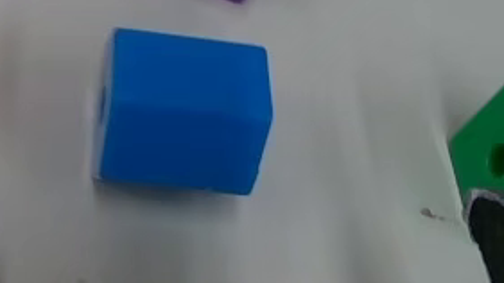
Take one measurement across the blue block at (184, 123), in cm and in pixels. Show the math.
True size ≈ 3.0 cm
Opposite edges: (176, 188), (195, 37)
Size in pixels = √((195 - 176)² + (188 - 37)²) = 152 px
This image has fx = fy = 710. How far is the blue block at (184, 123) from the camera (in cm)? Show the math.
Depth = focal length × true size / size in pixels = 710 × 3.0 / 152 = 14.0 cm
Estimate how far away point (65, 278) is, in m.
0.133
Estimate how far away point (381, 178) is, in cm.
16.7
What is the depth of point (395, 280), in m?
0.152
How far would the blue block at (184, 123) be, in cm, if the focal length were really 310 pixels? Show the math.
Depth = focal length × true size / size in pixels = 310 × 3.0 / 152 = 6.1 cm
